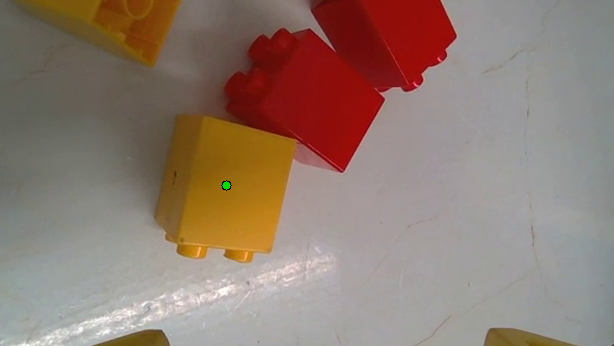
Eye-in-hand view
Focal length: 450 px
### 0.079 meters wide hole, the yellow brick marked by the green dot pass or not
Yes

